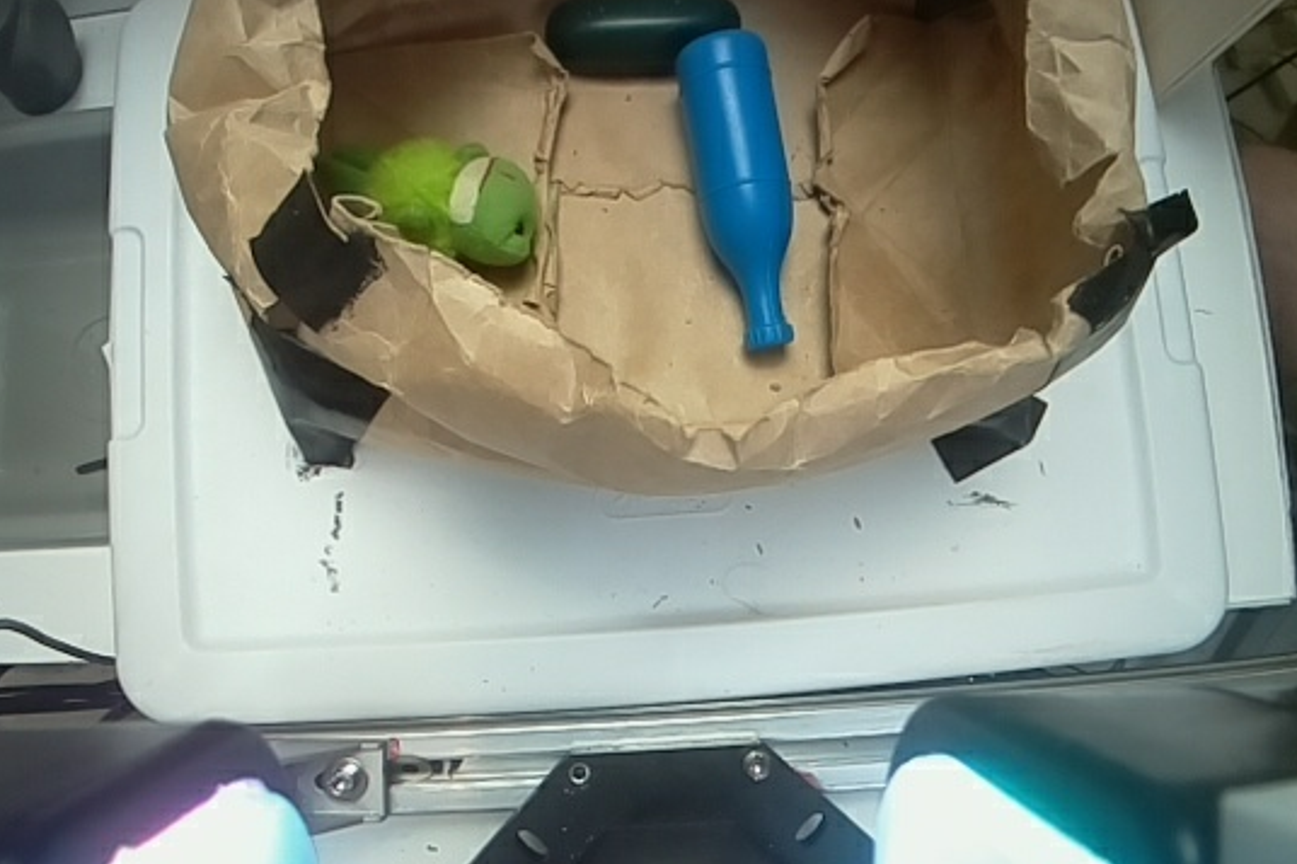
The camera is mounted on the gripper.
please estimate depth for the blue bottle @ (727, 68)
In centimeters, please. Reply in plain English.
The blue bottle @ (727, 68) has a depth from the camera of 27.1 centimeters.

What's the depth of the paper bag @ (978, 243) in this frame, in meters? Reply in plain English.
In camera coordinates, the paper bag @ (978, 243) has a depth of 0.292 meters.

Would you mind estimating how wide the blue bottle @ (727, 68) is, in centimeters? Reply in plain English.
Side to side, the width of the blue bottle @ (727, 68) is about 3.1 centimeters.

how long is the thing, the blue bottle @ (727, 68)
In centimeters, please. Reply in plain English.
The length of the blue bottle @ (727, 68) is about 11.1 centimeters.

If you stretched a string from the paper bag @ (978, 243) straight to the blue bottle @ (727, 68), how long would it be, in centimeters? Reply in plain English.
Measured point to point, the paper bag @ (978, 243) and the blue bottle @ (727, 68) are 11.4 centimeters apart.

